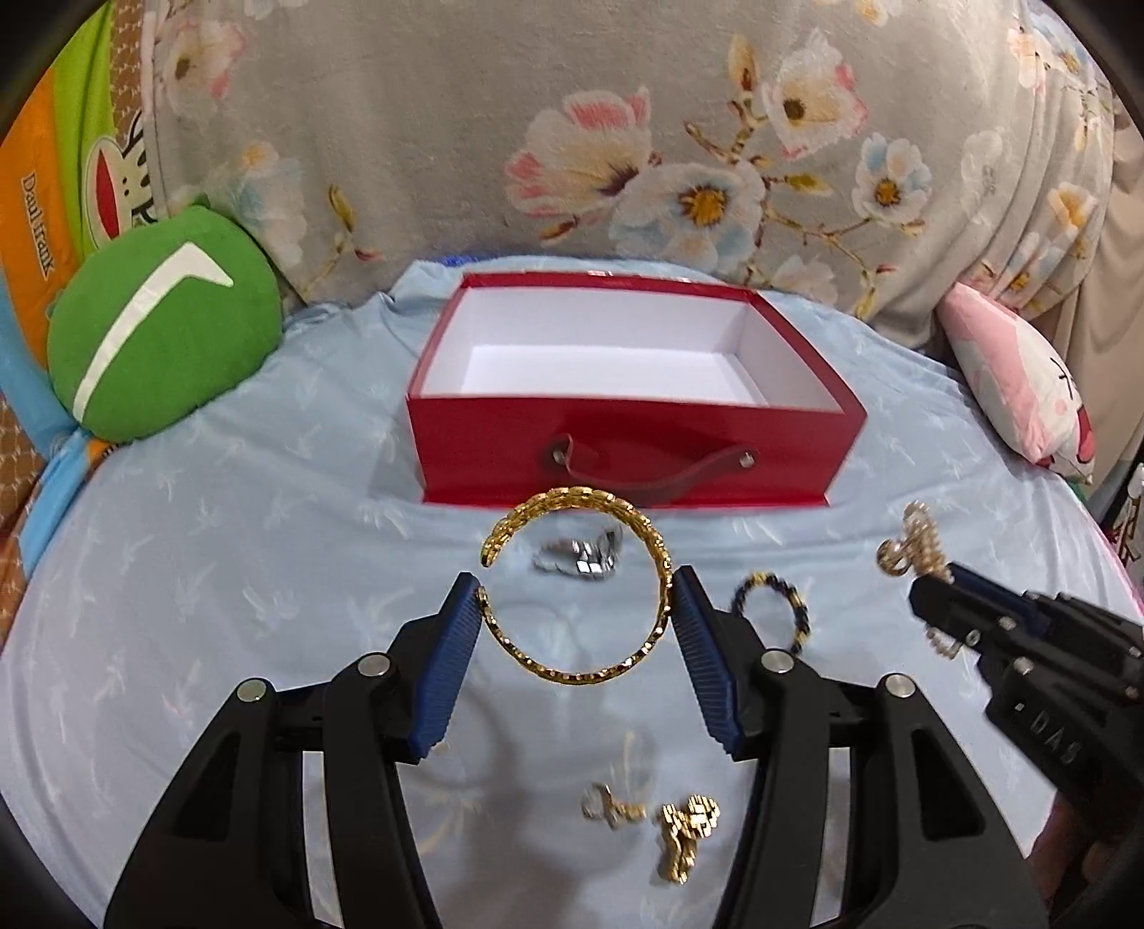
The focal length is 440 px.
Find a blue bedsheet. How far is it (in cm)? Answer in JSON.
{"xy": [214, 572], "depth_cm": 23.4}
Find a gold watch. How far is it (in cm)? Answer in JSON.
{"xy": [682, 832], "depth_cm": 14.6}
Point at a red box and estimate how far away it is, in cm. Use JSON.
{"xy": [630, 457], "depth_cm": 28.4}
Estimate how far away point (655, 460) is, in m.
0.287
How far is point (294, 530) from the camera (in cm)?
27.4
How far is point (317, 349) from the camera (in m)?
0.449
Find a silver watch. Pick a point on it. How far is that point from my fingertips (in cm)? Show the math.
Where the fingertips would meet: at (571, 578), depth: about 13.1 cm
Silver watch: at (579, 558), depth: about 26.7 cm
Ahead = object depth - fingertip depth = 26.7 - 13.1 = 13.6 cm
Right of the fingertips: about 0.4 cm
Down from the fingertips: about 2.3 cm
Total distance = sqrt(ahead^2 + right^2 + down^2) = sqrt(13.6^2 + 0.4^2 + 2.3^2) = 13.8 cm
